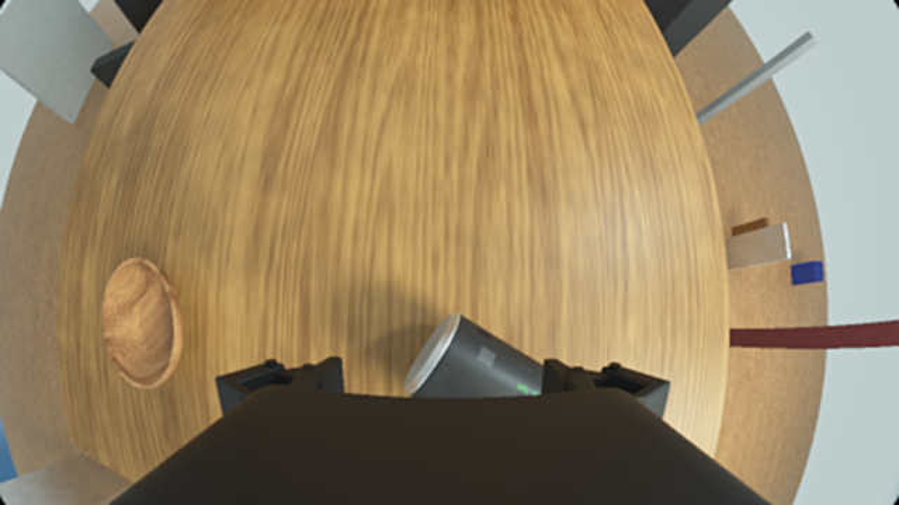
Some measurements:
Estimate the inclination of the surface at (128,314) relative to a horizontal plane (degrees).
34
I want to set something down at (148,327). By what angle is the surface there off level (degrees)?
0
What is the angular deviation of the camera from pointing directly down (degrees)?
12
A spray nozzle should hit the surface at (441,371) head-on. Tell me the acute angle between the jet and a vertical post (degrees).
6
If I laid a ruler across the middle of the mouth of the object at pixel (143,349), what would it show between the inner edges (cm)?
10.9
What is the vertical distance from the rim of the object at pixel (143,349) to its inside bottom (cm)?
3.1
